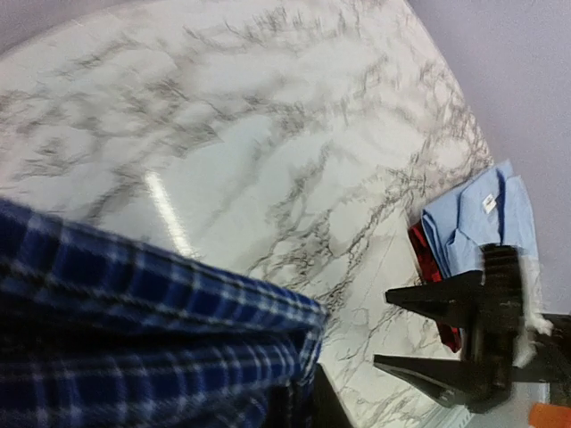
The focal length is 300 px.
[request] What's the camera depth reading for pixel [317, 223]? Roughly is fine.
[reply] Depth: 330 millimeters.
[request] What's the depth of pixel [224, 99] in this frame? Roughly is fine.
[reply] Approximately 304 millimeters.
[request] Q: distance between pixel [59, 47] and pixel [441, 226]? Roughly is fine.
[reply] That's roughly 507 millimeters.
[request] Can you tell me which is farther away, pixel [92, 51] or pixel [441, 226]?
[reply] Pixel [441, 226] is further.
